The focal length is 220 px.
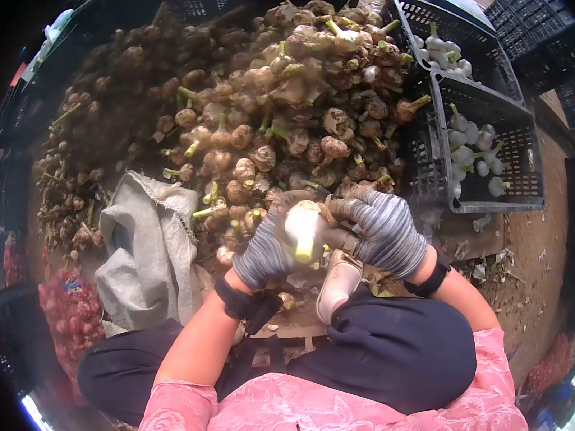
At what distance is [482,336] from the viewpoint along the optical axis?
6.79 inches

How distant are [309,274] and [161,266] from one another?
355 mm

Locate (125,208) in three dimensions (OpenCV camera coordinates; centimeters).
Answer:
(-37.7, -2.2, 41.0)

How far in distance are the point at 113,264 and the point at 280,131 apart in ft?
1.687

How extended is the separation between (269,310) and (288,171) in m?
0.302

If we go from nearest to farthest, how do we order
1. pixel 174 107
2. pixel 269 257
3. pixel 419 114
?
pixel 269 257, pixel 419 114, pixel 174 107

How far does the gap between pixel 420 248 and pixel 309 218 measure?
0.138m

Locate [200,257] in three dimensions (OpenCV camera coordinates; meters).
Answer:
(-0.226, 0.106, 0.535)

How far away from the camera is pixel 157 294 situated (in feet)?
1.361

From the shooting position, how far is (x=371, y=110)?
420mm

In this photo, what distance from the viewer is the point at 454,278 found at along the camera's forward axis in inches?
8.10

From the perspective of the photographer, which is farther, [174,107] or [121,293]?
[174,107]

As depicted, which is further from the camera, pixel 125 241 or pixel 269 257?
pixel 125 241

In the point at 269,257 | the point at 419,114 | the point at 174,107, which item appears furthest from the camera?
the point at 174,107

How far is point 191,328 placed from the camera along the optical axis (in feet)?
0.785

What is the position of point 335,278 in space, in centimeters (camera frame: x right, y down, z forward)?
(10.7, 14.3, 48.2)

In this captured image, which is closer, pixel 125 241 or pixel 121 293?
pixel 121 293

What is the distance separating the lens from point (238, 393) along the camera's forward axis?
0.766ft

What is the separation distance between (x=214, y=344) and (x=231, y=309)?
56mm

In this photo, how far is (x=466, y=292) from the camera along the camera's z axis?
0.198 m

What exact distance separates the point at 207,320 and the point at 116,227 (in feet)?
1.463

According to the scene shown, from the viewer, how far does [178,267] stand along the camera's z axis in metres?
0.418

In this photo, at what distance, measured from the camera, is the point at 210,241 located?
1.723ft
